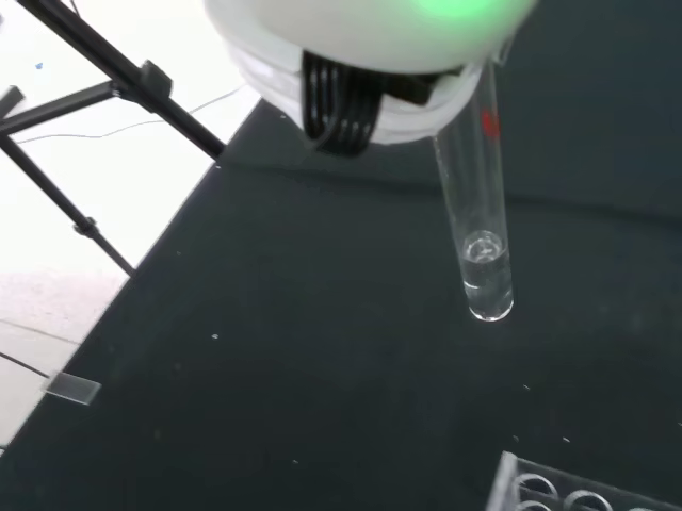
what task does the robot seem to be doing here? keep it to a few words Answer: moving a test tube, maybe to or from a rack
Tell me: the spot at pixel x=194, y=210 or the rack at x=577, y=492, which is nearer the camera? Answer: The rack at x=577, y=492.
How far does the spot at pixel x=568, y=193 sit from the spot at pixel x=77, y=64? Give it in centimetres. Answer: 249.5 cm.
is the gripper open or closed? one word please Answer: closed
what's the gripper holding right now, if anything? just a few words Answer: a clear test tube with some liquid
